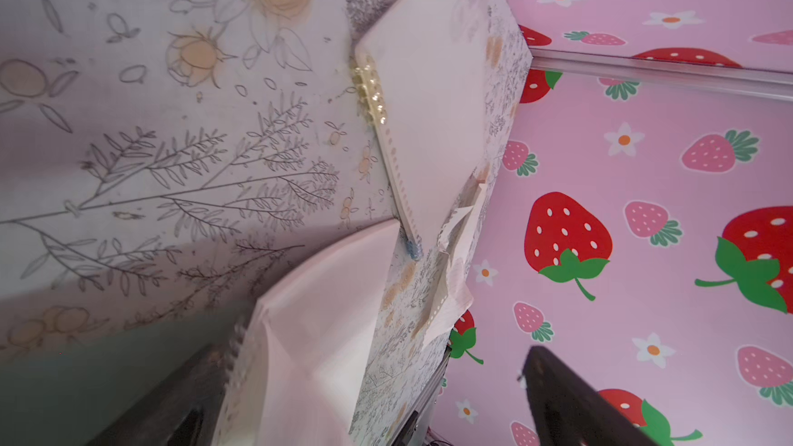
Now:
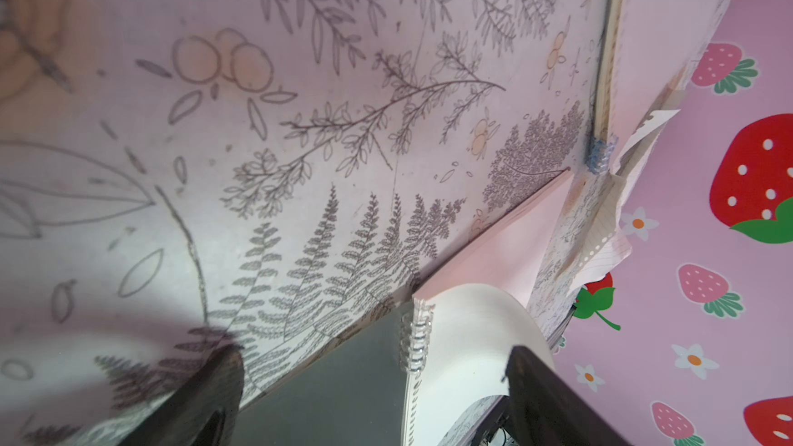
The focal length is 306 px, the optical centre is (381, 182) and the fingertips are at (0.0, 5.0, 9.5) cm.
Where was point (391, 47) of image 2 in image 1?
[189, 264]
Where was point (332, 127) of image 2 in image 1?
[142, 324]
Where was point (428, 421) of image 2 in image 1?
out of view
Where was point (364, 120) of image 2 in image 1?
[171, 310]
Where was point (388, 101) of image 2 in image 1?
[192, 292]
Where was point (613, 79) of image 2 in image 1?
[404, 206]
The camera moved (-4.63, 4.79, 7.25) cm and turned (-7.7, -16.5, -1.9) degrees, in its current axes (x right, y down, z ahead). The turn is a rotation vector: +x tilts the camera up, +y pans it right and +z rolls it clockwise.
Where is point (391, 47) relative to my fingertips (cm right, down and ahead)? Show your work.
Match in image 1: (189, 264)
Lens distortion: small, but non-square pixels can throw off triangulation
Depth by eye ~ 8.6 cm
Right of the camera ~ 0.3 cm
Down from the camera ~ -3.6 cm
Offset = (right, down, depth) - fingertips = (0.3, -3.6, 8.6) - (0.0, 5.0, 9.5) = (0.3, -8.6, -0.9) cm
Is that point where the fingertips would close? no
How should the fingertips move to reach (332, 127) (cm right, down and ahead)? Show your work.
Match in image 1: (142, 324)
Lens distortion: small, but non-square pixels can throw off triangulation
Depth by eye ~ 8.4 cm
Right of the camera = (x - centre x) * depth / focal length = (332 - 381) * 8.4 / 306 = -1.3 cm
Down from the camera = (y - centre y) * depth / focal length = (127 - 182) * 8.4 / 306 = -1.5 cm
Offset = (right, down, depth) - fingertips = (-1.3, -1.5, 8.4) - (0.0, 5.0, 9.5) = (-1.3, -6.5, -1.1) cm
Is that point where the fingertips would close? no
